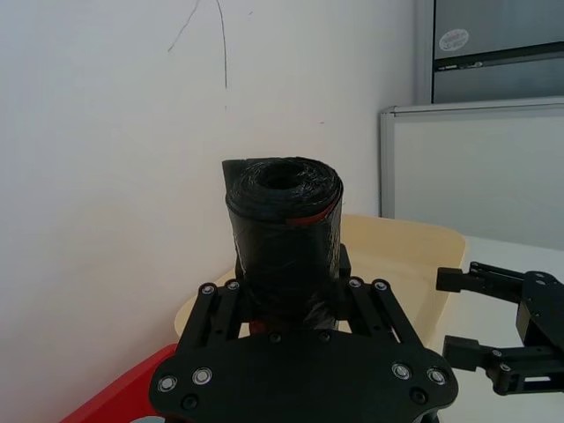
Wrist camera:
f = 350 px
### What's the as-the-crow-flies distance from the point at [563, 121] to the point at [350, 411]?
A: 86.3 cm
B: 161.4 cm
A

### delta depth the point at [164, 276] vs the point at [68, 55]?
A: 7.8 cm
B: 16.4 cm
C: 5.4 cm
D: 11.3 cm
D

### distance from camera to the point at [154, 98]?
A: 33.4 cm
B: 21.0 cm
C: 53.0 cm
A

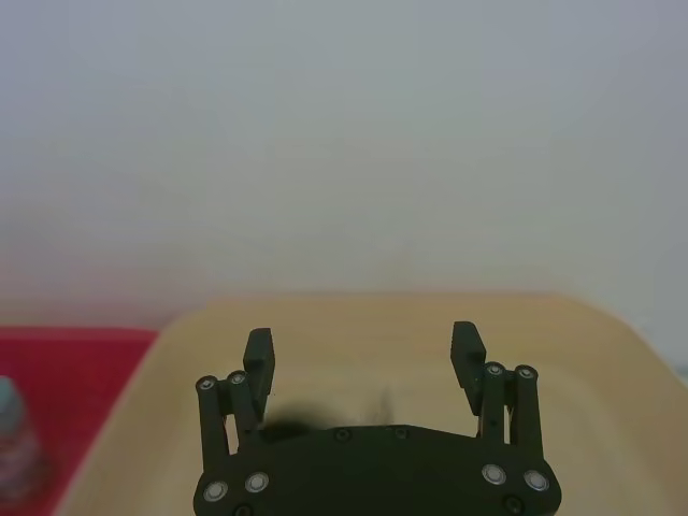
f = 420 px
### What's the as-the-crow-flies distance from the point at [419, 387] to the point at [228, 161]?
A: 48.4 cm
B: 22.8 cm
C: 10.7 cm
B

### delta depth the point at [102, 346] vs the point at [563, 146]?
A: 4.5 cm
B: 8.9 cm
A

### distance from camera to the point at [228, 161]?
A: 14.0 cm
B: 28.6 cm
B

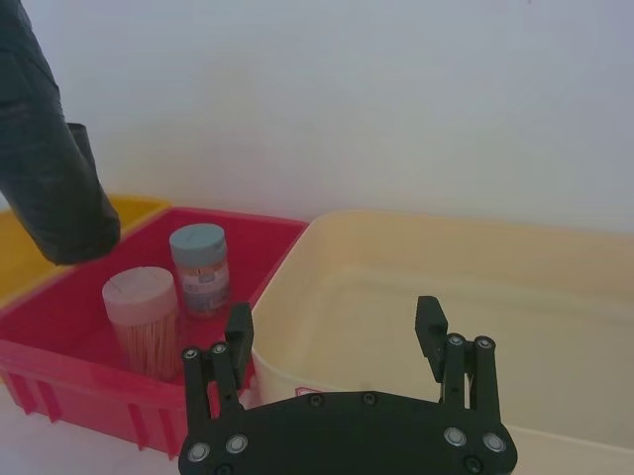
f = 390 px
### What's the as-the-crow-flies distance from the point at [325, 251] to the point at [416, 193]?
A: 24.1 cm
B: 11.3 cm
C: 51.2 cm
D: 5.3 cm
B

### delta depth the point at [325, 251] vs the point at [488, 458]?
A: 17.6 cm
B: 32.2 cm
B

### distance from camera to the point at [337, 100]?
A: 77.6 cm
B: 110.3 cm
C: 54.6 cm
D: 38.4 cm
D

